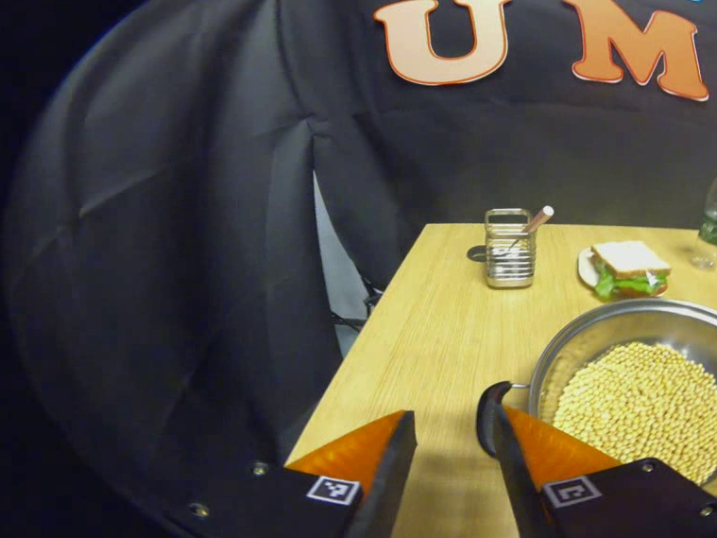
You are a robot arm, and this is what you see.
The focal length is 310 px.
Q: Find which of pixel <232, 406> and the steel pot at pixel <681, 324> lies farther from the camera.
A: Pixel <232, 406>.
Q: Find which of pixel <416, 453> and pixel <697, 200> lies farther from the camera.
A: Pixel <697, 200>.
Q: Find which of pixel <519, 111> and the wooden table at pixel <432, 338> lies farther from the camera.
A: Pixel <519, 111>.
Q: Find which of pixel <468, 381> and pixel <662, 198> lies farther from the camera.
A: Pixel <662, 198>.
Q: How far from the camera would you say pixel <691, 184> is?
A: 0.343 m.
